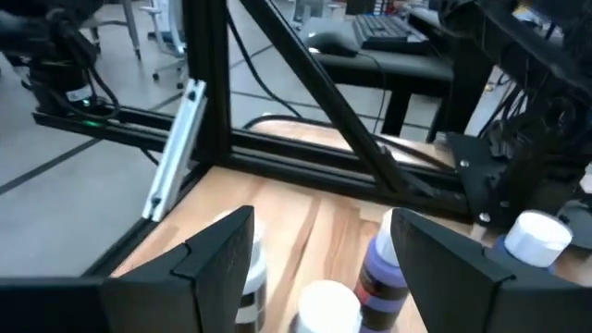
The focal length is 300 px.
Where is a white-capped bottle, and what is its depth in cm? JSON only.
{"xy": [323, 308], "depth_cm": 12.6}
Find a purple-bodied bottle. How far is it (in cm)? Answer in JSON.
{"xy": [379, 268], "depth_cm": 18.0}
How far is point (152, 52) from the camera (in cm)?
345.7
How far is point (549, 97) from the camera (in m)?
0.262
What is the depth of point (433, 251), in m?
0.079
